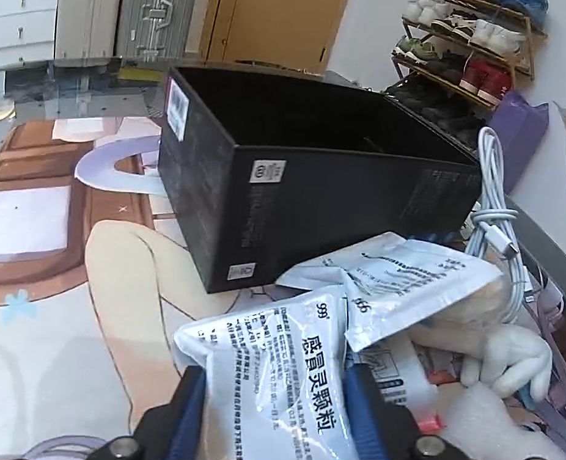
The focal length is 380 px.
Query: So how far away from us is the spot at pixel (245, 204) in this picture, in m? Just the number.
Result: 0.147
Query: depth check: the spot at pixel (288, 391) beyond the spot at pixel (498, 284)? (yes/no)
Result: no
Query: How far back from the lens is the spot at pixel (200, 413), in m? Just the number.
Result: 0.098
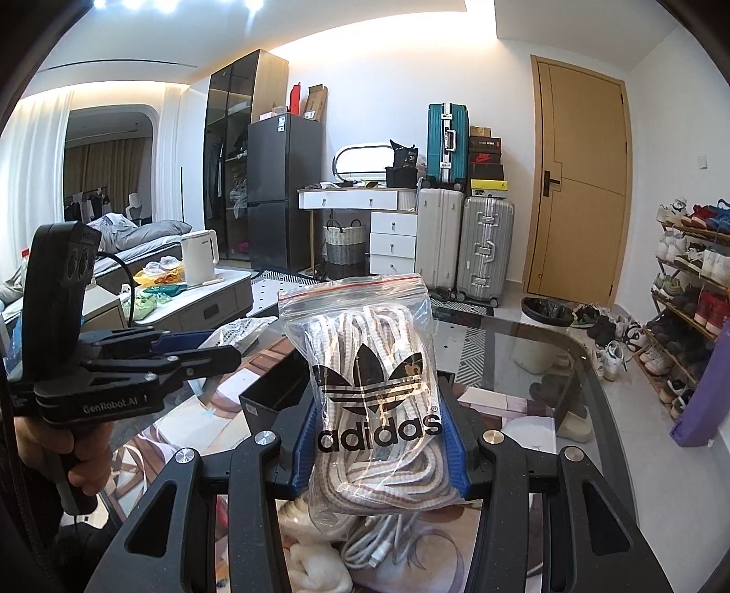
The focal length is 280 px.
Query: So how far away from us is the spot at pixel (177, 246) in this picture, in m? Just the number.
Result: 1.504
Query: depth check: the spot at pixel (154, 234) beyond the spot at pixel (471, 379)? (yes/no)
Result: yes
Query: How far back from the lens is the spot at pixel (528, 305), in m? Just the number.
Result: 1.139
